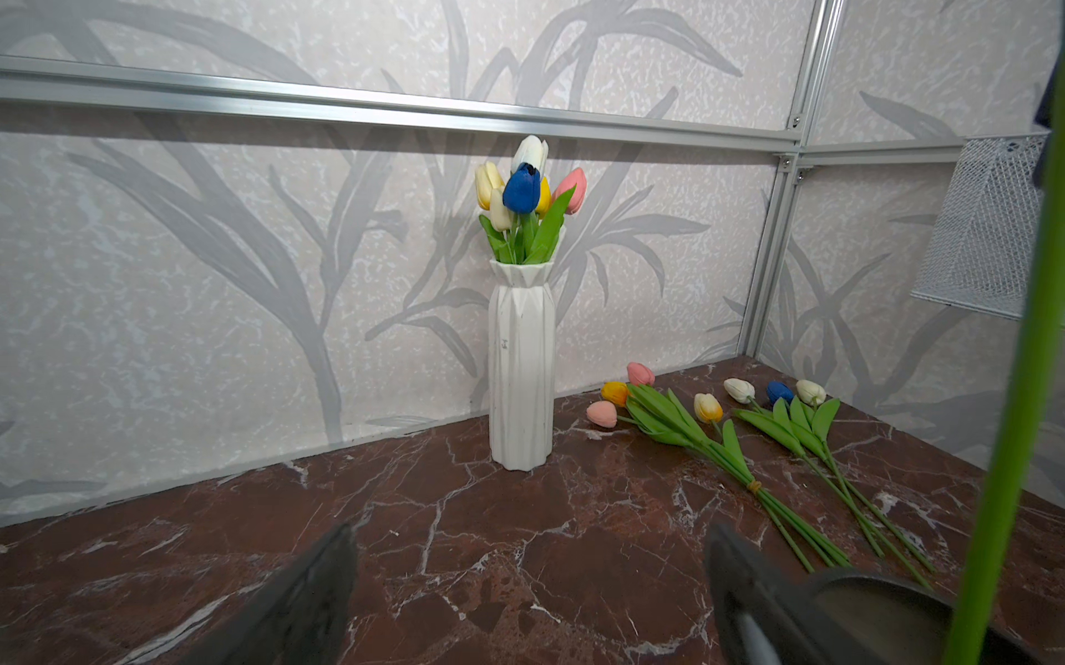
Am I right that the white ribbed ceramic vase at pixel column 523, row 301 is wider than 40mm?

yep

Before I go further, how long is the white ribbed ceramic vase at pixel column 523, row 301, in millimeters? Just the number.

237

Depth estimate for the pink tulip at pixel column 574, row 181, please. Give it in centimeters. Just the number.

39.8

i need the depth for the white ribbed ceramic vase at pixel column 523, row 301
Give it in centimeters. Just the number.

39.8

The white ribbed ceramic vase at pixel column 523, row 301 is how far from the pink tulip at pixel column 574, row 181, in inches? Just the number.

5.2

